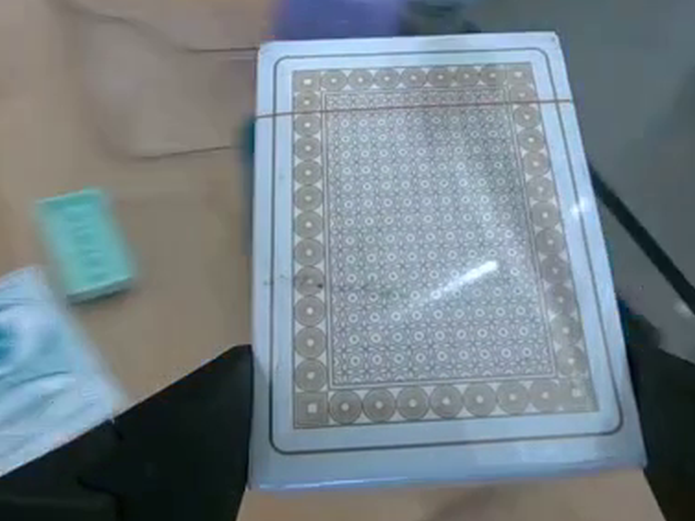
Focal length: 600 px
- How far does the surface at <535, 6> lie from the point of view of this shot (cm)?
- 239 centimeters, roughly.
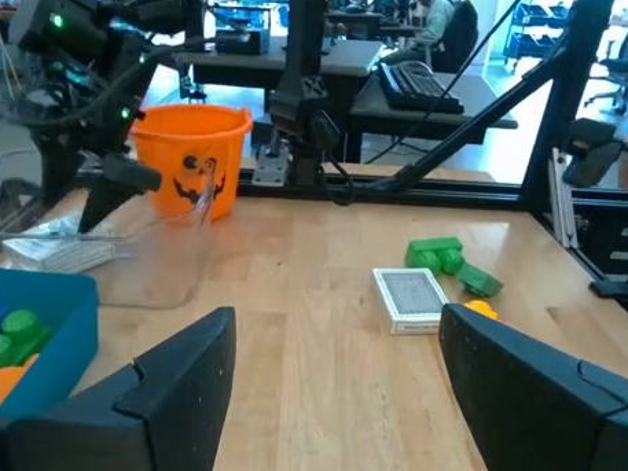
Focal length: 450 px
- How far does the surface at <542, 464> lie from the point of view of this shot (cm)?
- 7 centimeters, roughly.
